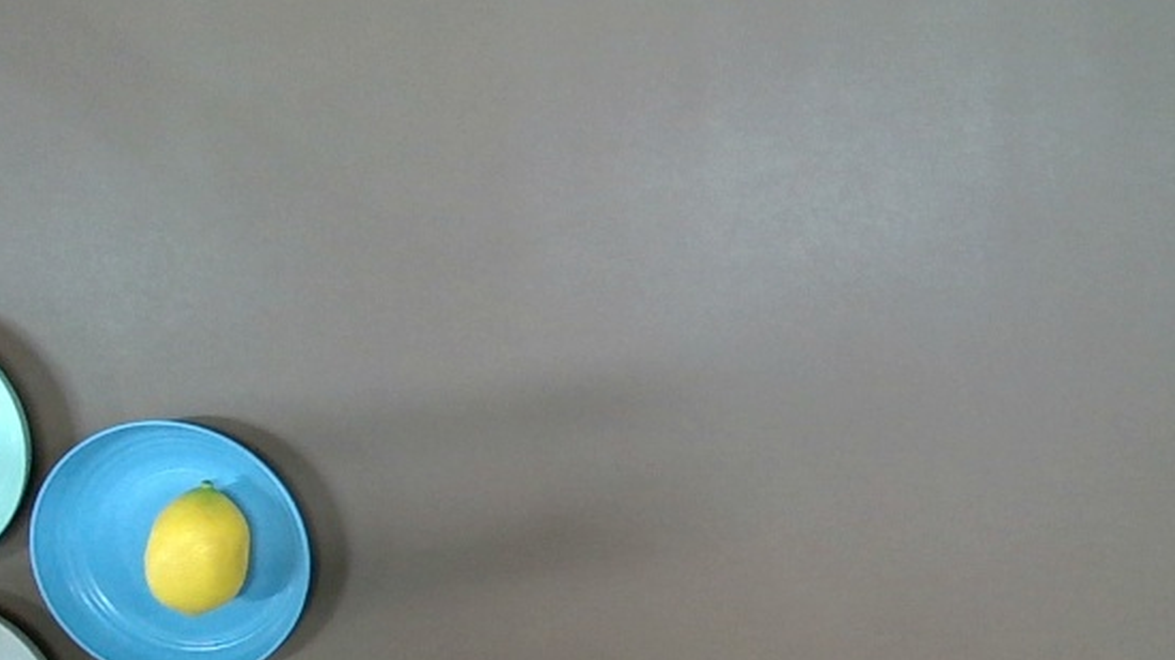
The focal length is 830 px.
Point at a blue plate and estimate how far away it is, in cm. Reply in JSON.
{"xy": [82, 535], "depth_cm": 58.6}
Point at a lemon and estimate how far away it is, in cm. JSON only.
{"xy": [197, 552], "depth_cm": 54.8}
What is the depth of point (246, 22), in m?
0.55
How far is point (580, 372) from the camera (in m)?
0.59
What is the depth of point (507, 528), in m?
0.61
